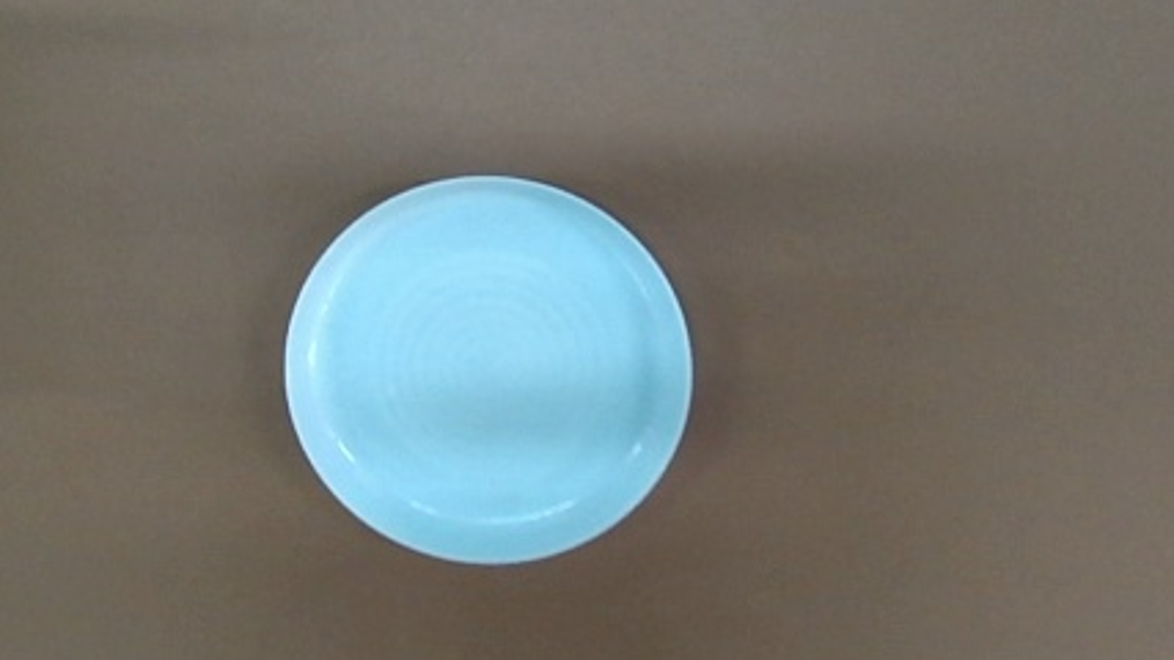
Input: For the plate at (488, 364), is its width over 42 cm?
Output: nope
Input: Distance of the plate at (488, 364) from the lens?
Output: Roughly 49.9 cm.
